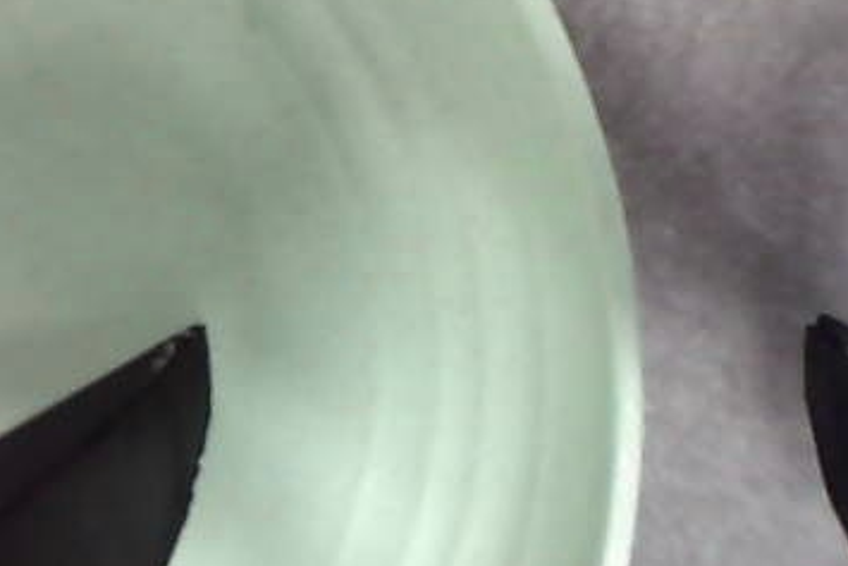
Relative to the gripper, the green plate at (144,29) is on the left.
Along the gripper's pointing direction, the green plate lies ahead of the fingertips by 2 centimeters.
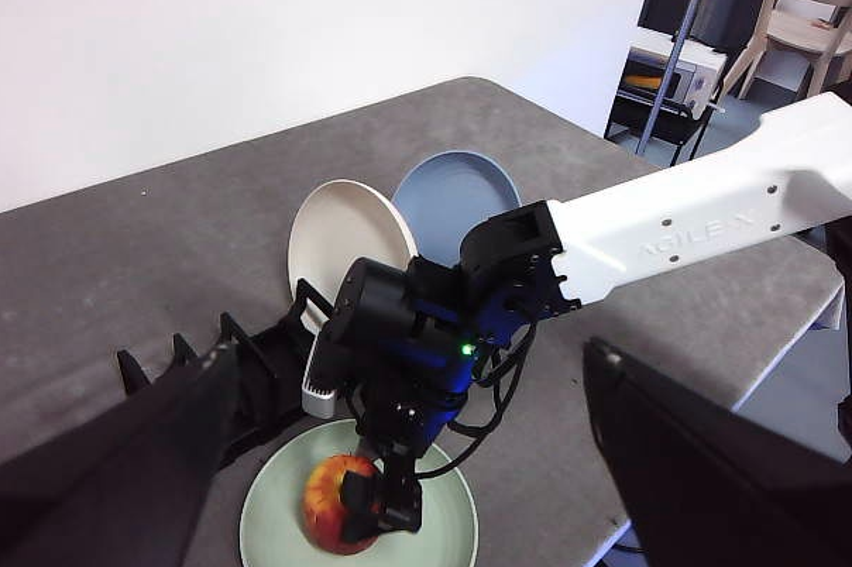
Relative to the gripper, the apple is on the left.
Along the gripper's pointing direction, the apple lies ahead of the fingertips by 28 centimeters.
